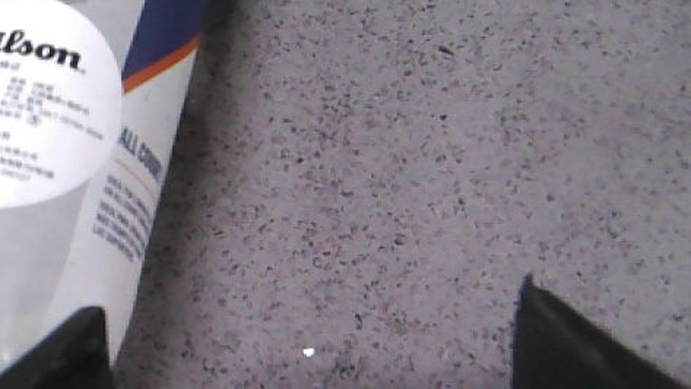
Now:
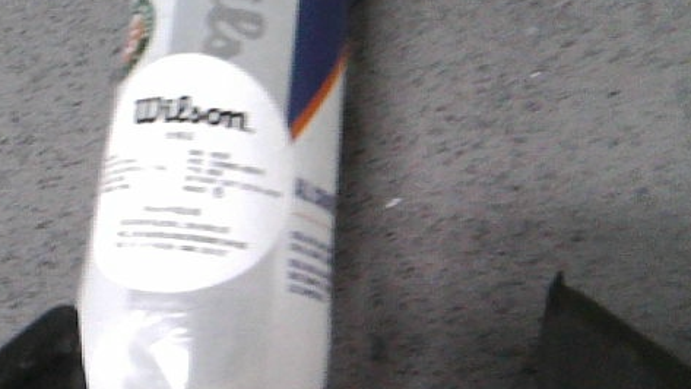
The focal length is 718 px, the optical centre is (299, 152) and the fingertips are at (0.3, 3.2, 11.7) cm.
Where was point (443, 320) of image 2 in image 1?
[260, 317]
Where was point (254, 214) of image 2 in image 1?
[69, 147]
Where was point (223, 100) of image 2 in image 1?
[59, 38]
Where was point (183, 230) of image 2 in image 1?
out of view
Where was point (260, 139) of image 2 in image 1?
[90, 81]
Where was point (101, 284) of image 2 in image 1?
out of view
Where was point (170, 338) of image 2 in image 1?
out of view
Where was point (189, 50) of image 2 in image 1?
out of view
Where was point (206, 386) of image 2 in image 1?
out of view
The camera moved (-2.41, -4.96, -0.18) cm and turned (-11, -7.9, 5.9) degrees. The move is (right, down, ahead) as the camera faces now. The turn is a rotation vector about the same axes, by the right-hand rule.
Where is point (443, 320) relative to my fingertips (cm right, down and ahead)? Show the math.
In image 1: (260, 317)
Lens distortion: small
Without the rotation = (260, 317) rotated by (11, 7.9, -5.9) degrees = (369, 175)
Disparity in y = 175 - 320 = -145 px
Pixels from centre = 175 - 152 = 23 px
Depth = (focal length * move down - pixels from centre * move ahead) / disparity = (718 * (-4.96) - 23 * (-0.18)) / (-145) = (-3561.28 - (-4.14)) / (-145) = -3557.14 / (-145) = 24.5 cm
Right of the camera = (x - centre x) * depth / focal length = (443 - 299) * 24.5 / 718 = 4.9 cm
Down from the camera = (y - centre y) * depth / focal length = (320 - 152) * 24.5 / 718 = 5.7 cm
From the fingertips = (right, down, depth) - fingertips = (4.9, 5.7, 24.5) - (0.3, 3.2, 11.7) = (4.6, 2.5, 12.8) cm
Would the fingertips close on that exact spot? no
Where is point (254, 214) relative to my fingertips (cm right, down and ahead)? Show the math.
In image 1: (69, 147)
Lens distortion: small
Without the rotation = (69, 147) rotated by (11, 7.9, -5.9) degrees = (165, 28)
Disparity in y = 28 - 214 = -186 px
Pixels from centre = 28 - 152 = -124 px
Depth = (focal length * move down - pixels from centre * move ahead) / disparity = (718 * (-4.96) - (-124) * (-0.18)) / (-186) = (-3561.28 - 22.32) / (-186) = -3583.6 / (-186) = 19.3 cm
Right of the camera = (x - centre x) * depth / focal length = (254 - 299) * 19.3 / 718 = -1.2 cm
Down from the camera = (y - centre y) * depth / focal length = (214 - 152) * 19.3 / 718 = 1.7 cm
From the fingertips = (right, down, depth) - fingertips = (-1.2, 1.7, 19.3) - (0.3, 3.2, 11.7) = (-1.5, -1.5, 7.6) cm
Would the fingertips close on that exact spot? no
